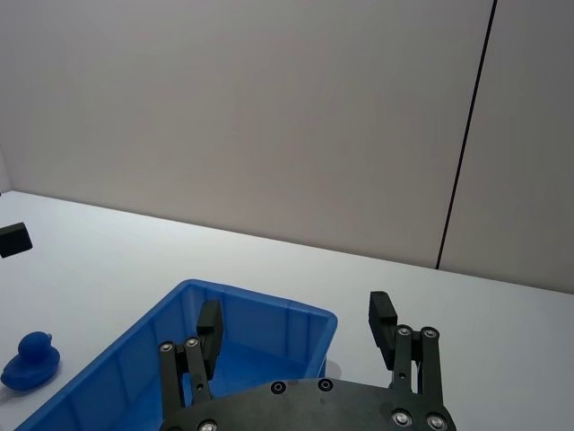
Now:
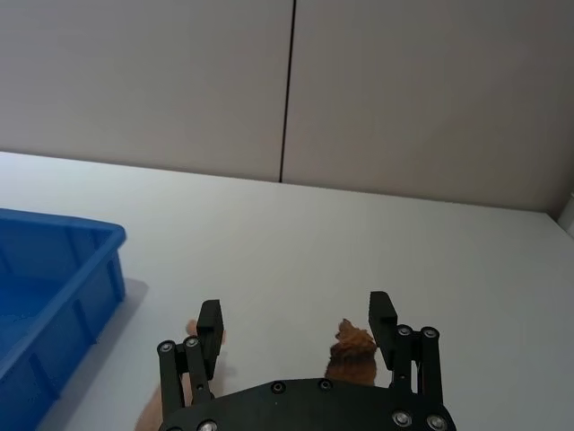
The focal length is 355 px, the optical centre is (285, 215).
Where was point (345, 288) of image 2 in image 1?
[545, 399]
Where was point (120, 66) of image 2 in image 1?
[301, 162]
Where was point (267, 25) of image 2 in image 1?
[442, 130]
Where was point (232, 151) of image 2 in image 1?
[393, 237]
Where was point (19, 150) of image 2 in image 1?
[204, 225]
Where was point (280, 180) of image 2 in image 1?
[437, 266]
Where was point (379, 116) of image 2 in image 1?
[556, 212]
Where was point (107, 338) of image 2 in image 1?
hidden
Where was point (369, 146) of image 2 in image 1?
[542, 241]
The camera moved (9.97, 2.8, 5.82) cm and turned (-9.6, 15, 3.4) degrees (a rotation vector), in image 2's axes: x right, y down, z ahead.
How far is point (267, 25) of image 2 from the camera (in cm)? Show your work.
Match in image 1: (442, 130)
Lens distortion: small
With the camera's turn undone = (442, 130) rotated by (9.6, -15, -3.4) degrees = (339, 66)
Shift in x = 339 − 267 = 72 px
Pixels from centre = 339 − 285 = 54 px
Depth = (focal length × move right − pixels from centre × move ahead) ÷ shift = (355 × 9.97 − 54 × 5.82) ÷ 72 = (3539.35 − 314.28) ÷ 72 = 3225.07 ÷ 72 = 44.8 cm
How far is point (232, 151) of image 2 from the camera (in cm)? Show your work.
Match in image 1: (393, 237)
Lens distortion: small
With the camera's turn undone = (393, 237) rotated by (9.6, -15, -3.4) degrees = (296, 174)
Shift in x = 296 − 232 = 64 px
Pixels from centre = 296 − 285 = 11 px
Depth = (focal length × move right − pixels from centre × move ahead) ÷ shift = (355 × 9.97 − 11 × 5.82) ÷ 64 = (3539.35 − 64.02) ÷ 64 = 3475.33 ÷ 64 = 54.3 cm
